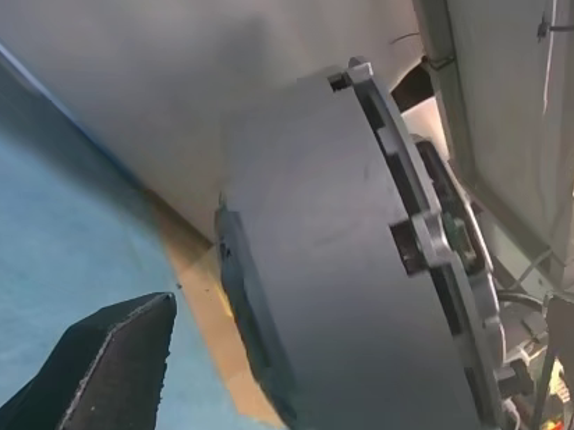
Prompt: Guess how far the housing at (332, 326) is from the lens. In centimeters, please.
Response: 9.3 centimeters

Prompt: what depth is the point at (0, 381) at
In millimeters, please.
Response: 247 millimeters

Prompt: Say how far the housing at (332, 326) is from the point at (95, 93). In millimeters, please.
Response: 632 millimeters

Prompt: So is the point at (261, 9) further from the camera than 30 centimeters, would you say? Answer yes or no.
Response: yes

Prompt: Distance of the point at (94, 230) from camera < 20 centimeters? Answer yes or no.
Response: no

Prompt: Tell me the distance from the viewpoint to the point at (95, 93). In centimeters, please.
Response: 65.8 centimeters

